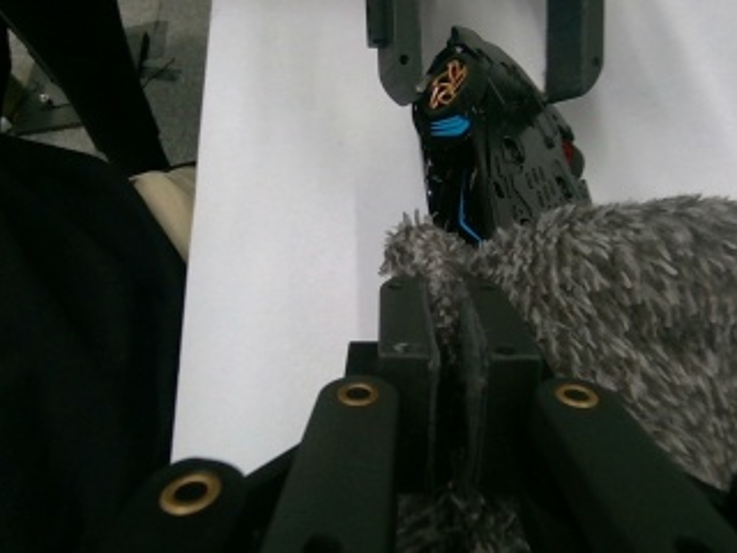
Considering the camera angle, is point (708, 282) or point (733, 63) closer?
point (708, 282)

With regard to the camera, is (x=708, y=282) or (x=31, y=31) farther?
(x=31, y=31)

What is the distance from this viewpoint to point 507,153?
15.2 cm

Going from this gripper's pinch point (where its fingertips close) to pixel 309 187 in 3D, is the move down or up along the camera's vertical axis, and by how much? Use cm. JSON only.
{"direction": "up", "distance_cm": 4.5}

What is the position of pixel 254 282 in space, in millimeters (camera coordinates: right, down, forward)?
(-45, 2, 201)

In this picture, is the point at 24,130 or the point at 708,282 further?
the point at 24,130

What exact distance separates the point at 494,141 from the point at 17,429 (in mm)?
244

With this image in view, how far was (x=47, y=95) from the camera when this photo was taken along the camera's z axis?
1.29 m

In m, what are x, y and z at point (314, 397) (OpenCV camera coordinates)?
(-0.019, 0.043, 0.177)

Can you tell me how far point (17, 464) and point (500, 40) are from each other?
0.30 meters

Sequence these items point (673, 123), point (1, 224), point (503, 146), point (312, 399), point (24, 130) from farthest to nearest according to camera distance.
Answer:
point (24, 130) → point (1, 224) → point (673, 123) → point (312, 399) → point (503, 146)

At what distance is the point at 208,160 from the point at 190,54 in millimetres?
1270

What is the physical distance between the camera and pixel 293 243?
206 mm

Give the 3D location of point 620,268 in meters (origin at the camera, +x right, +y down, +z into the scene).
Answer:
(0.051, -0.002, 0.099)

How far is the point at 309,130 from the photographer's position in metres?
0.23

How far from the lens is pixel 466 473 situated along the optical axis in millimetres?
83

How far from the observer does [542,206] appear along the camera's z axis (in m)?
0.15

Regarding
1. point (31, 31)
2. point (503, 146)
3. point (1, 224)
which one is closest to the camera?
point (503, 146)

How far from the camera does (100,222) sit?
317 millimetres

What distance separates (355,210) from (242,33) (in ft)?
0.44

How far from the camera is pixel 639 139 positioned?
205 millimetres

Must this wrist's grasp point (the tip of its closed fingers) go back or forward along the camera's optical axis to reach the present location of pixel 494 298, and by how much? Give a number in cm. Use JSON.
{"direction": "back", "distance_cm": 2.2}

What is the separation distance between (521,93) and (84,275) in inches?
9.71

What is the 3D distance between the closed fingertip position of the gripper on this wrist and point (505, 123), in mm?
76

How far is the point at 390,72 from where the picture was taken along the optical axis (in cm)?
15.8

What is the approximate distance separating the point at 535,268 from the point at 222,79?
0.681 ft

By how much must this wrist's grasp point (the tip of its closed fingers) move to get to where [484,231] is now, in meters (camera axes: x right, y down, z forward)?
(0.020, -0.019, 0.029)
